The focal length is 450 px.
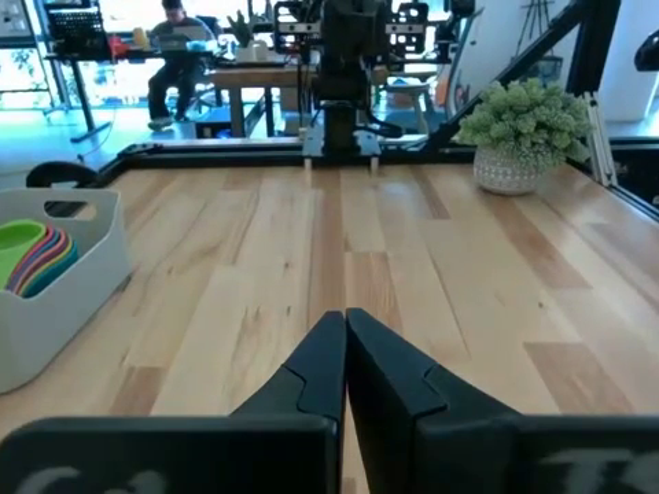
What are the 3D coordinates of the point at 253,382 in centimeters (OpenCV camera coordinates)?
(-5.3, 9.3, 30.1)

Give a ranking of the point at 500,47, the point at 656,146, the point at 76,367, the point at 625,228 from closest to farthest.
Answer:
the point at 76,367 → the point at 625,228 → the point at 656,146 → the point at 500,47

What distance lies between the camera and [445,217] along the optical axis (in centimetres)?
55.7

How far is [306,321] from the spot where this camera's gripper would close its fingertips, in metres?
0.258

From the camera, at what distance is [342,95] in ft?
2.232

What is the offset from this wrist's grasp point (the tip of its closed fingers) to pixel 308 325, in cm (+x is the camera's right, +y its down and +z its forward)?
(-2.0, 4.4, 24.8)

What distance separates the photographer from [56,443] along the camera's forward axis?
0.112 feet

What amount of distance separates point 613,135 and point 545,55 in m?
0.205

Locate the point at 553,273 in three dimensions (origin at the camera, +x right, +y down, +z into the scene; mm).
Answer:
(213, 26, 436)

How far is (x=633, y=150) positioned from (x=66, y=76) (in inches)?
176.80

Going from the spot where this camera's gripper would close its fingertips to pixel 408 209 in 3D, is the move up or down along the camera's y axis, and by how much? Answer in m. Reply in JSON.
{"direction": "up", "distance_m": 0.068}

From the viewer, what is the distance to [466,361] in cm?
32.5

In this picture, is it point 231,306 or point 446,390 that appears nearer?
point 446,390

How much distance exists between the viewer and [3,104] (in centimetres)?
403.1

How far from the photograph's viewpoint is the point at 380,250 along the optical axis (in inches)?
18.74

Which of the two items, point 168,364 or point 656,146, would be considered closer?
point 168,364

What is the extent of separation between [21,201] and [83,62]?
4080 millimetres

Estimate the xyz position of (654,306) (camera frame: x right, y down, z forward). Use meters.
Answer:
(0.275, 0.051, 0.392)

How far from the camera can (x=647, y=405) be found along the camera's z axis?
11.53 inches

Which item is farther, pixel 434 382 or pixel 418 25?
pixel 418 25

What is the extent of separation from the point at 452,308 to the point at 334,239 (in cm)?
16.3

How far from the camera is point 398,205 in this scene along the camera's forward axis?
23.41 inches

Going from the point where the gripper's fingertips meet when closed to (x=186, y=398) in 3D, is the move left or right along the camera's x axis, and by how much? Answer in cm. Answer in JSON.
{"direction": "left", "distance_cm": 9.7}

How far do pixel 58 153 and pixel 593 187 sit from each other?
3886 mm

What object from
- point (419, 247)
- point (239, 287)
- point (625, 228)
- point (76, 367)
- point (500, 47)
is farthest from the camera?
point (500, 47)

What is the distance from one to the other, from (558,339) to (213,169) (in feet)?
1.872

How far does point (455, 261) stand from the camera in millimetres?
456
